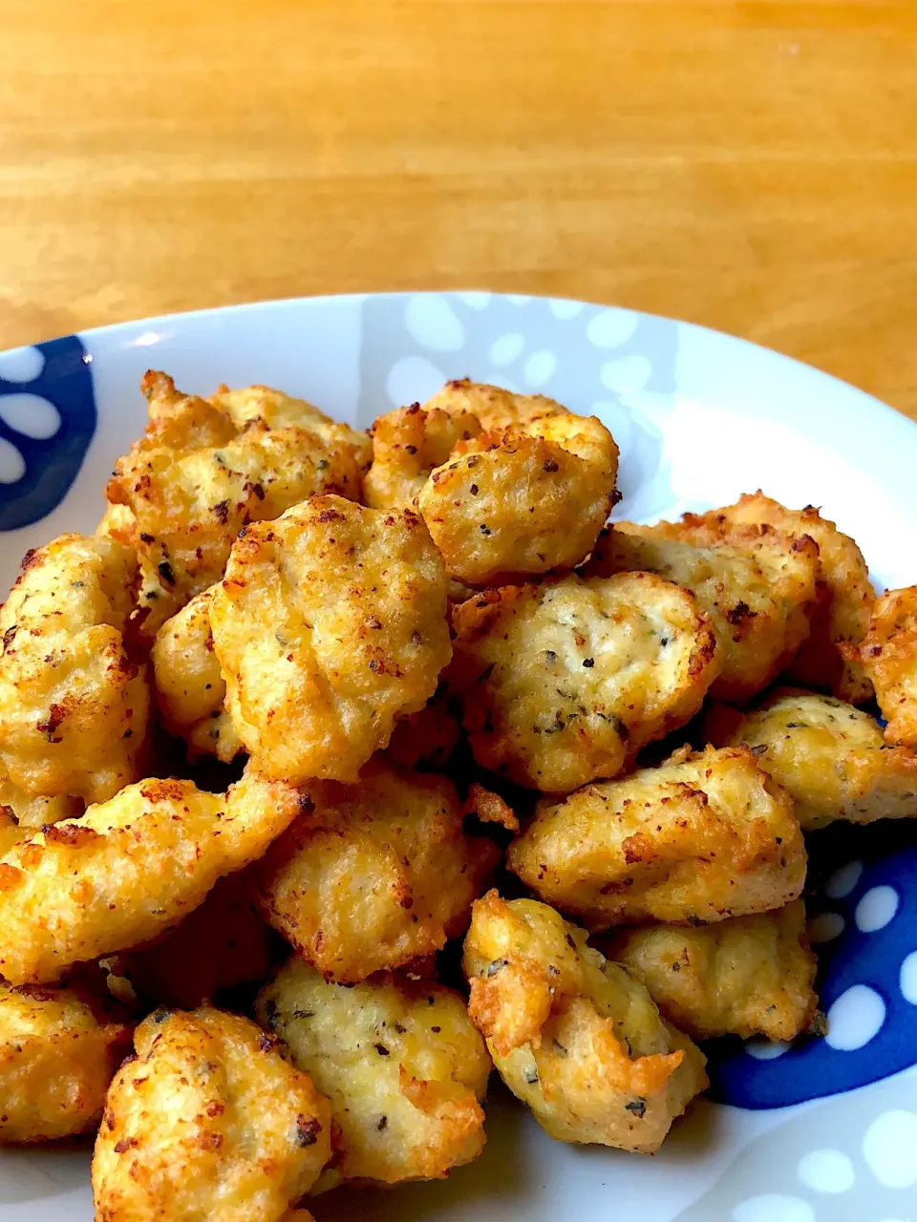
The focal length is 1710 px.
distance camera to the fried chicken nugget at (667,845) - 0.273 meters
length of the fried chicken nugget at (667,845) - 0.048 meters
